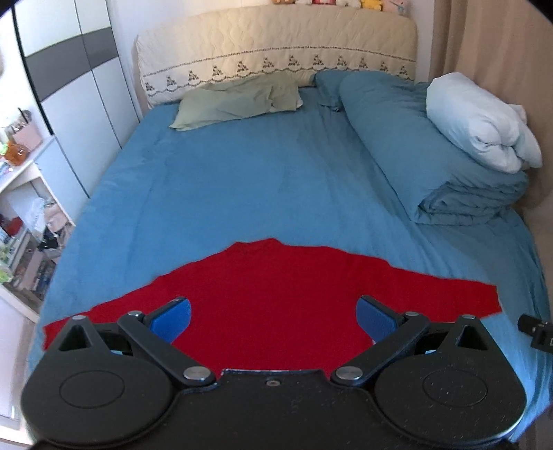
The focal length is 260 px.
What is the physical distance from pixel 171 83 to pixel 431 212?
156.0cm

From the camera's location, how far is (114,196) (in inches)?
31.88

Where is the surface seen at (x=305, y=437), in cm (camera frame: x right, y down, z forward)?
(0.6, 4.0, 4.0)

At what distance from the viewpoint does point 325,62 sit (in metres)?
1.254

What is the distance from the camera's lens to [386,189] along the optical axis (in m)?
0.728

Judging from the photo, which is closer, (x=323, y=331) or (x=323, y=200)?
(x=323, y=331)

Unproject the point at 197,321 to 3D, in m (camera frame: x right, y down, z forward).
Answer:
(-0.168, 0.175, 0.514)

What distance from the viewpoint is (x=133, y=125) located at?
1410 mm

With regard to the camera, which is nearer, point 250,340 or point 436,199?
point 250,340

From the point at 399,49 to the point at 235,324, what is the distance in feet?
5.723

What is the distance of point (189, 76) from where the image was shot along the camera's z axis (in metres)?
1.271

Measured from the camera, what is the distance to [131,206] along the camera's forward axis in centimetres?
77.7

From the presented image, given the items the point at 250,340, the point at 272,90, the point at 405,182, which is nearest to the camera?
the point at 250,340

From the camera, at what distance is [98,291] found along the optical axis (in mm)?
568

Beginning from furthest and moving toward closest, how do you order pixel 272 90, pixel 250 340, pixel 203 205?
pixel 272 90, pixel 203 205, pixel 250 340

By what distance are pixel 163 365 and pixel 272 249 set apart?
0.564 metres

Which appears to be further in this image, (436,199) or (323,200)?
(323,200)

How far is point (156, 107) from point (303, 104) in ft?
3.028

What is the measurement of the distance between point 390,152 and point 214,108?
0.876 metres

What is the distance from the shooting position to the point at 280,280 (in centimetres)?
56.8

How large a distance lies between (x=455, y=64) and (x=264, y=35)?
1065 mm

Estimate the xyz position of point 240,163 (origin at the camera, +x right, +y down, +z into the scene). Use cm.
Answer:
(-12.6, -27.2, 88.3)

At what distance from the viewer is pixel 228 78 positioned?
1.308 m
